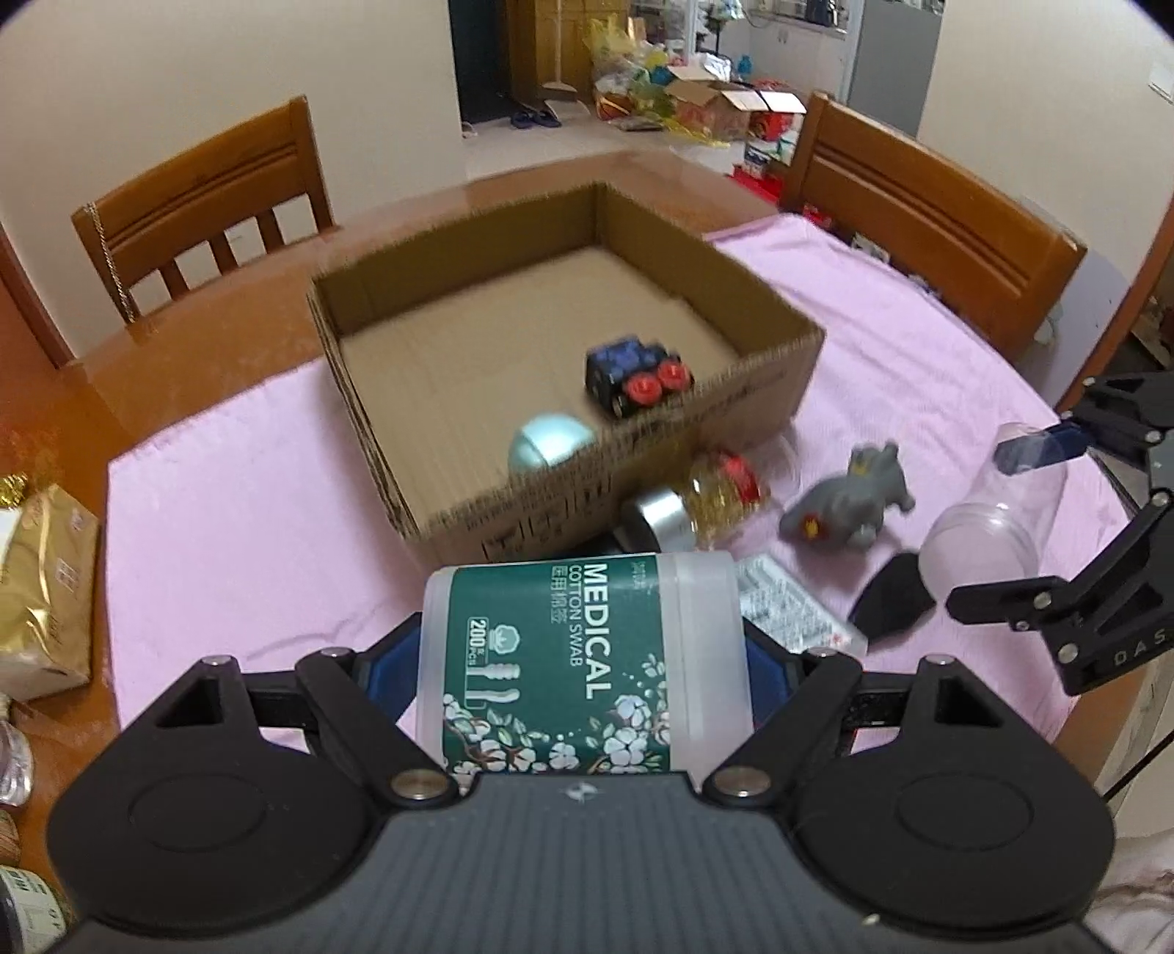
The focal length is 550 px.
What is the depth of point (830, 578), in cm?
27.7
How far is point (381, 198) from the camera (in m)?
1.802
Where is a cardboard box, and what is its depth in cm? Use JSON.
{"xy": [462, 329], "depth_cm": 37.5}
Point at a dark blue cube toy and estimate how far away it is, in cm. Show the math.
Location: (633, 376)
Edges: (589, 393), (674, 354)
Size in pixels = √((674 − 589)² + (393 − 354)²) = 94 px
True size ≈ 5.6 cm
Depth = focal length × true size ÷ size in pixels = 550 × 5.6 ÷ 94 = 32.8 cm
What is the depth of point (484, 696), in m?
0.117
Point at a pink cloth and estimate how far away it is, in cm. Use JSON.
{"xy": [250, 541], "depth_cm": 28.9}
